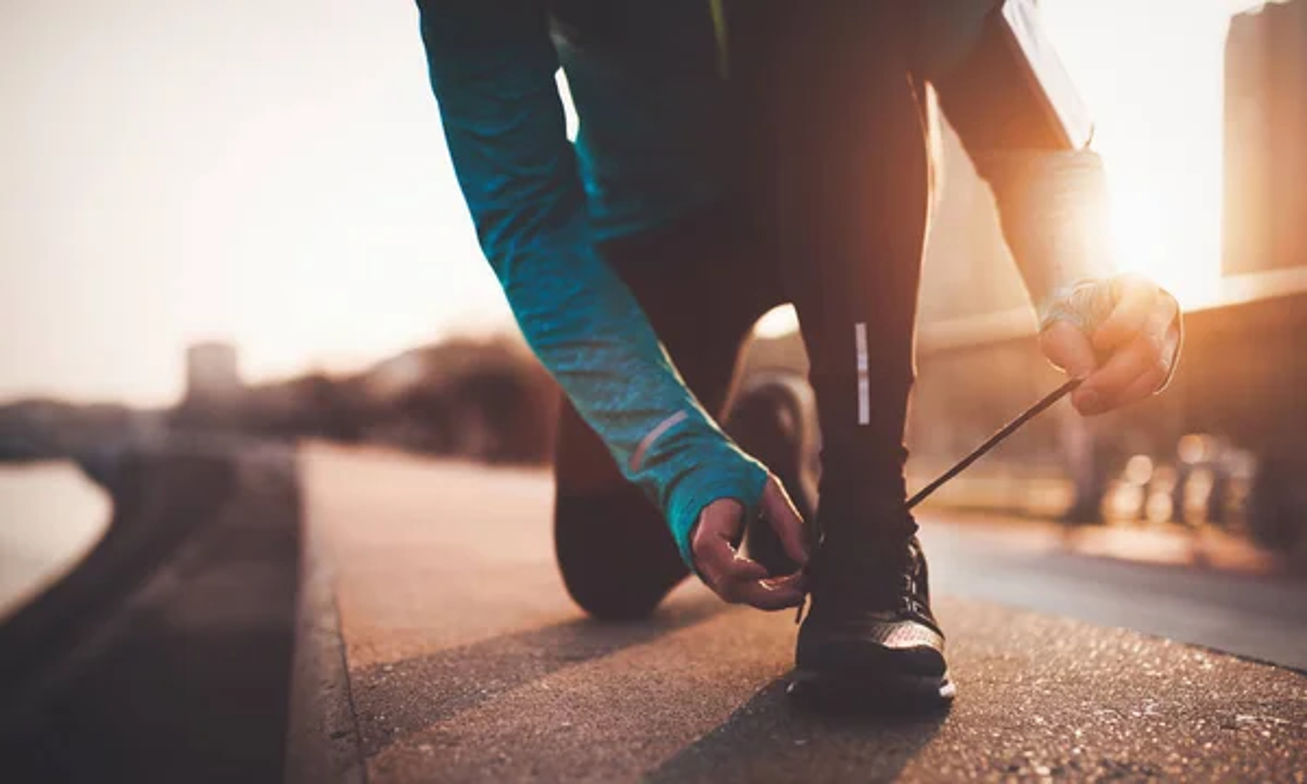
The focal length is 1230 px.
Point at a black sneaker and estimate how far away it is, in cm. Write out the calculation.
Pixel: (872, 630)
Edges: (861, 547), (881, 704)
Size in the image = sqrt((881 - 861)**2 + (704 - 547)**2) = 158 px
Physical size ~ 10.5 cm
Depth = focal length * physical size / size in the image = 1230 * 10.5 / 158 = 81.7 cm
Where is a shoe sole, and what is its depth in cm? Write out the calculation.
Pixel: (872, 691)
Edges: (787, 689), (955, 693)
Size in the image = sqrt((955 - 787)**2 + (693 - 689)**2) = 168 px
Physical size ~ 10.8 cm
Depth = focal length * physical size / size in the image = 1230 * 10.8 / 168 = 79.1 cm
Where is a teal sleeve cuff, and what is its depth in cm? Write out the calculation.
Pixel: (711, 488)
Edges: (672, 530), (748, 456)
Size in the image = sqrt((748 - 672)**2 + (530 - 456)**2) = 106 px
Physical size ~ 7.1 cm
Depth = focal length * physical size / size in the image = 1230 * 7.1 / 106 = 82.4 cm
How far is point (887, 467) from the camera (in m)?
0.870
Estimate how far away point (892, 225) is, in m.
0.889
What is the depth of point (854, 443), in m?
0.870
